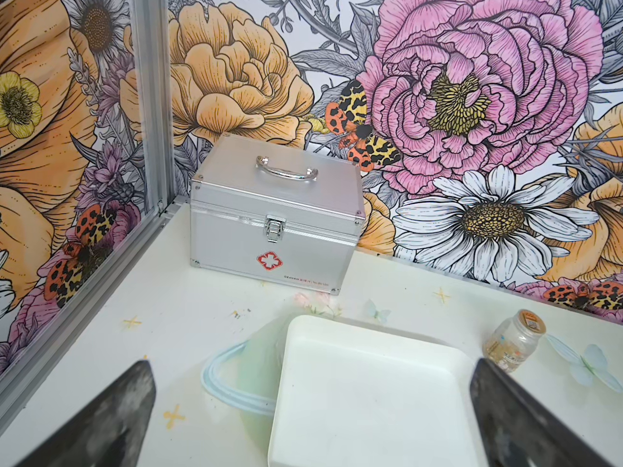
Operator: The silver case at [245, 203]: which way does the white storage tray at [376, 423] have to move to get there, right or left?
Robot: left
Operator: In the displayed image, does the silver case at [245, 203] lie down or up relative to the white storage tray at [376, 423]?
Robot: up
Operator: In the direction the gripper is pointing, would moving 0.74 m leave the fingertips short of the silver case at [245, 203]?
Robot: No
